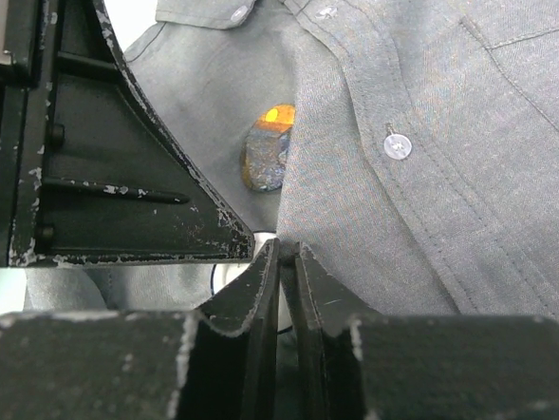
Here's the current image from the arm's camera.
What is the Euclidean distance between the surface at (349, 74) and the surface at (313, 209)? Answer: I get 6.1 cm.
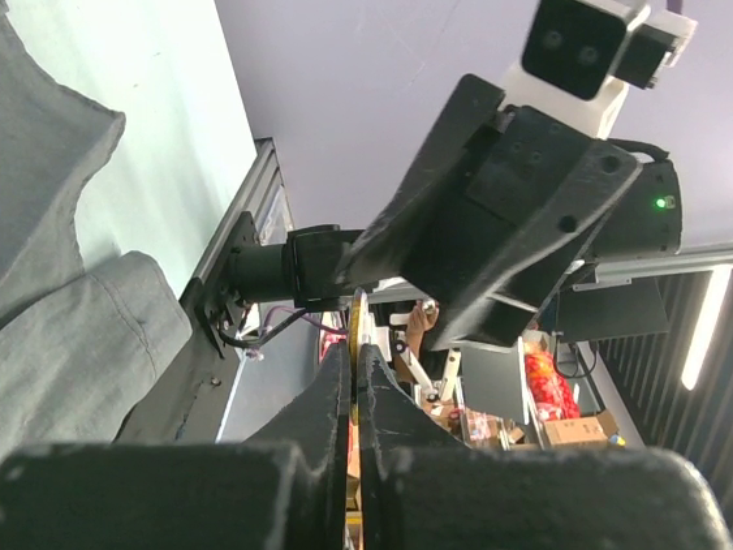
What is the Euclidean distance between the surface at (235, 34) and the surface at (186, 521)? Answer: I get 75.9 cm.
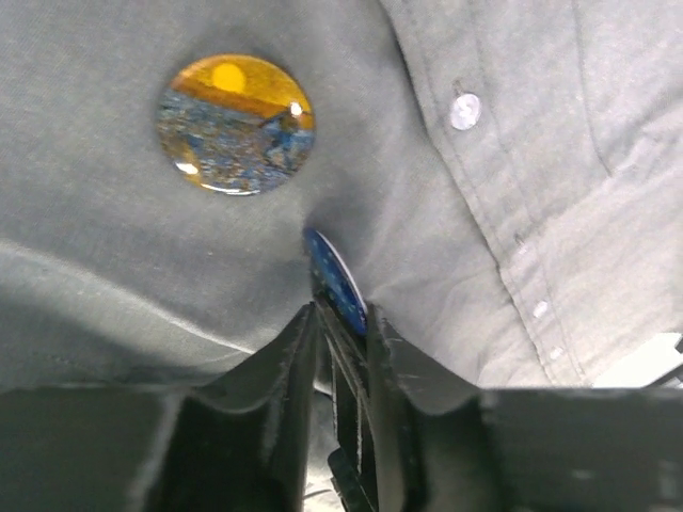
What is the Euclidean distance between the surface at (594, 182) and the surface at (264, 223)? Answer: I get 16.8 cm.
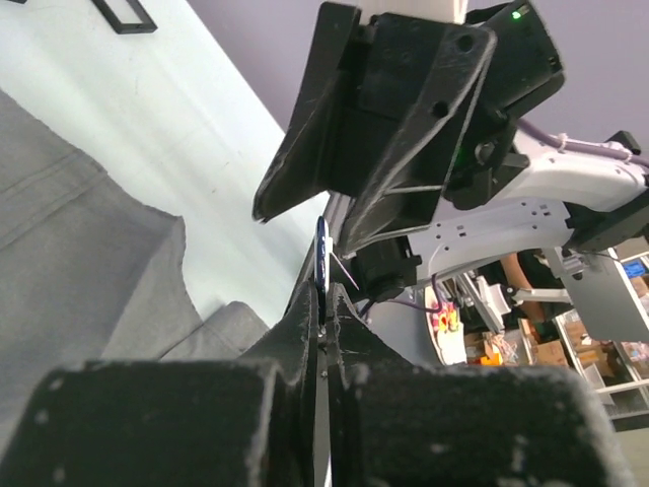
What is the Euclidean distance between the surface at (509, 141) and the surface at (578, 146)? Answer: I get 13.5 cm.
